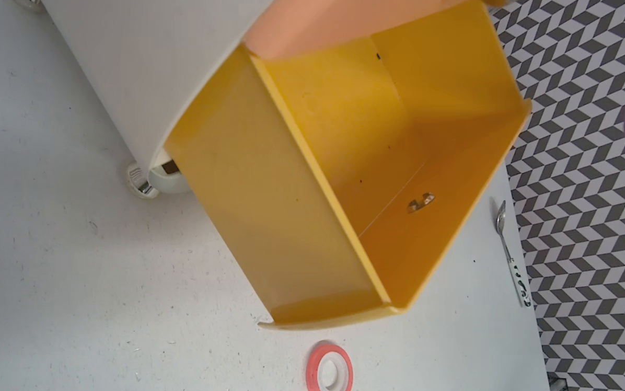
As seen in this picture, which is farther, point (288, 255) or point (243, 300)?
point (243, 300)

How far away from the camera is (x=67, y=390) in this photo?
17.3 cm

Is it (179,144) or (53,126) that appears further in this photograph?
(53,126)

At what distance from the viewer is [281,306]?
15.2 cm

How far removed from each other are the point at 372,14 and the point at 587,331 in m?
0.80

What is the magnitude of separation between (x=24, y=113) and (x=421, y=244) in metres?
0.24

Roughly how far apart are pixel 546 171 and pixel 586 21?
24.0 cm

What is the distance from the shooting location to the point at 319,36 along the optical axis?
0.11 m

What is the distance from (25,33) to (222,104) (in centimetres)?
19.5

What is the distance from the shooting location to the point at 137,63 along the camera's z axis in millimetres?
124

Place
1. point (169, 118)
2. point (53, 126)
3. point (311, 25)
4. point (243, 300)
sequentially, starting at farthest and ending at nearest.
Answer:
point (243, 300) > point (53, 126) > point (169, 118) > point (311, 25)

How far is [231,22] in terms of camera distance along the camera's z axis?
0.10 metres

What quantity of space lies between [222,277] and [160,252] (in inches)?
2.09

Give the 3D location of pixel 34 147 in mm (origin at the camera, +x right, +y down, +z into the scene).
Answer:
(-171, -28, 201)

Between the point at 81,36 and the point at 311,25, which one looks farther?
the point at 81,36

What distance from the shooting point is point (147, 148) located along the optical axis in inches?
5.45

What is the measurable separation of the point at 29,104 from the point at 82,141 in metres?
0.03

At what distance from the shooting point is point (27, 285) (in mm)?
176

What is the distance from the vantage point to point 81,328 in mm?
188

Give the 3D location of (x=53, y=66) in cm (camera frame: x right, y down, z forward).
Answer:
(-17.1, -7.9, 22.4)

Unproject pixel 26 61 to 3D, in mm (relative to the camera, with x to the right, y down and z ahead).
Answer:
(-181, -79, 214)

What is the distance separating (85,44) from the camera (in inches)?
5.55

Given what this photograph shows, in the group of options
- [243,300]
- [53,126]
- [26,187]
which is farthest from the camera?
[243,300]
